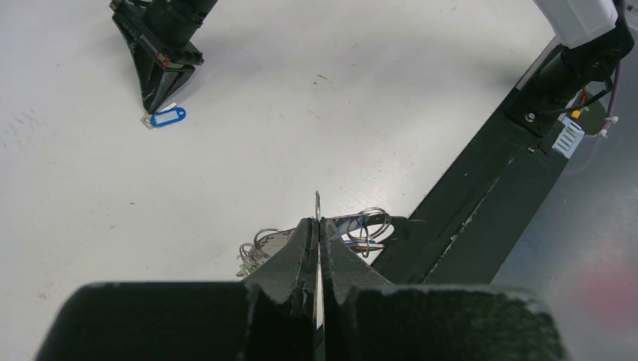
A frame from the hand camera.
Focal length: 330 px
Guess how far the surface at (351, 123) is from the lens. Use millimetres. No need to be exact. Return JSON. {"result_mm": 479}
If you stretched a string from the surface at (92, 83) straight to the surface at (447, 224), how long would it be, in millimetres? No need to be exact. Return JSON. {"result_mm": 543}
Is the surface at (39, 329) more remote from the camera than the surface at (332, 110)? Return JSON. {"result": false}
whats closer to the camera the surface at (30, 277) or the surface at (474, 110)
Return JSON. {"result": "surface at (30, 277)"}
